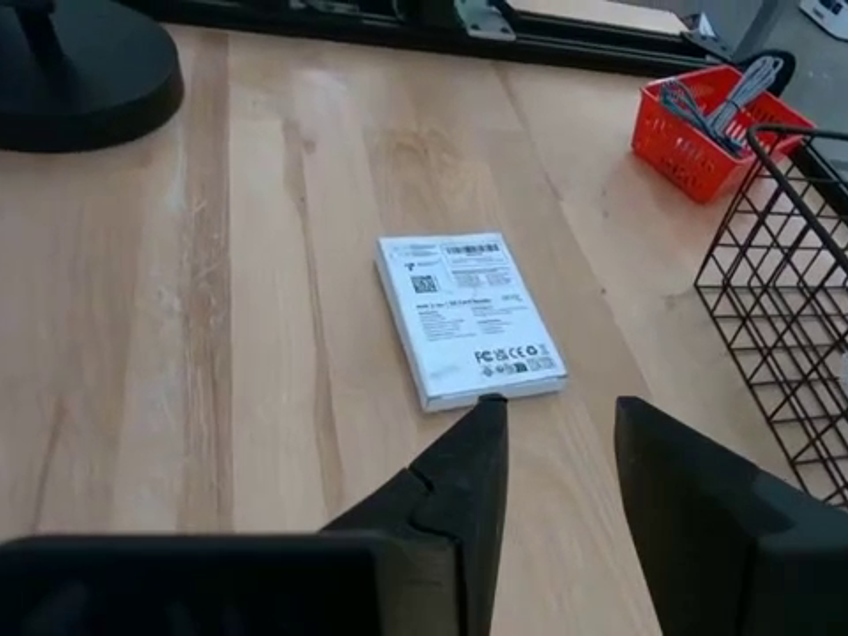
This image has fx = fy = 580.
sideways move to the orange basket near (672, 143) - right: 13 centimetres
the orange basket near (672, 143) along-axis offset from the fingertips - 42 centimetres
